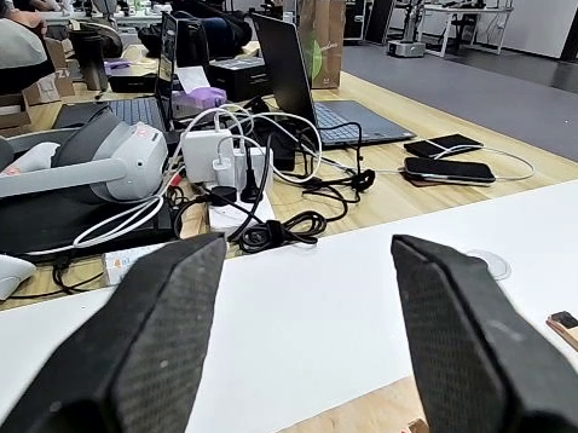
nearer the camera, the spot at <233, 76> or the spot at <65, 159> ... spot at <65, 159>
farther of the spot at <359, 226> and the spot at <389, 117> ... spot at <389, 117>
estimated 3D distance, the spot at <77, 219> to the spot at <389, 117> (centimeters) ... 80.0
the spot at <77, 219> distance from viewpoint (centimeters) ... 49.9
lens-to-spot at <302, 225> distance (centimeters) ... 52.7
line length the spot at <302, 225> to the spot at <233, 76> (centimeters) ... 71.6
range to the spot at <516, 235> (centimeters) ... 51.1
